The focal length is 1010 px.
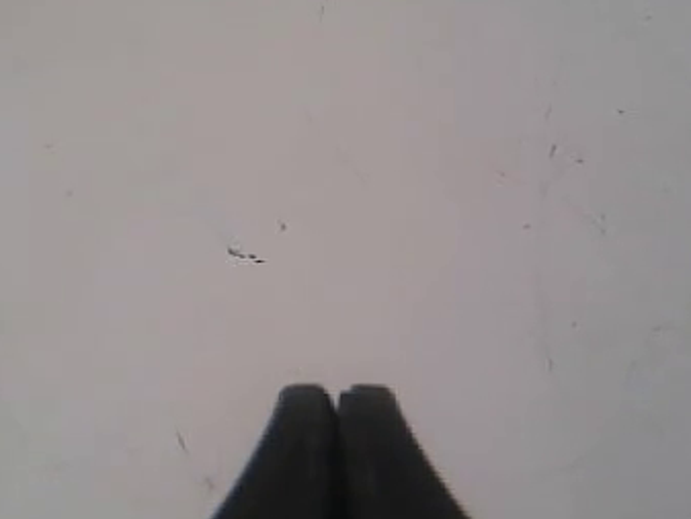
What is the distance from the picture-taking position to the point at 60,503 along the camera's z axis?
0.891 feet

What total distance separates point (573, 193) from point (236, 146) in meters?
0.120

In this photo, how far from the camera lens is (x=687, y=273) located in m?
0.295

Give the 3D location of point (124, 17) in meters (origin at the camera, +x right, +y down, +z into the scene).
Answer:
(-0.097, -0.106, 0.435)

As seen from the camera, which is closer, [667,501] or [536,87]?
[667,501]

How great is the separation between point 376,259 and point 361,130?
6.4 centimetres

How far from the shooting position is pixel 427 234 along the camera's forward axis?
1.046 ft

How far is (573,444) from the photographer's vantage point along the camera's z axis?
262 mm

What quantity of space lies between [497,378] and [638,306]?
0.047 metres

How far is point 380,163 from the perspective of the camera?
0.345 meters

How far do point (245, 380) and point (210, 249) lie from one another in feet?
0.183

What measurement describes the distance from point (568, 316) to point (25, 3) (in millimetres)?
299

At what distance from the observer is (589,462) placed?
0.847ft

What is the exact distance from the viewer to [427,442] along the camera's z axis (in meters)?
0.268

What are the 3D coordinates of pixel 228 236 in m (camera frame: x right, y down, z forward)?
(-0.038, -0.007, 0.331)

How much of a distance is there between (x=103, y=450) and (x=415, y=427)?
8.6 cm

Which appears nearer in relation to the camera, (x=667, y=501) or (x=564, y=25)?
(x=667, y=501)

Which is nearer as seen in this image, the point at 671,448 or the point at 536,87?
the point at 671,448

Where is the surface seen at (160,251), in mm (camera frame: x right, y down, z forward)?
(-61, -3, 331)

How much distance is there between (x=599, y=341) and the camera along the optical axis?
0.283 meters

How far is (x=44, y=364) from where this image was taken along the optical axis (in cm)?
30.5
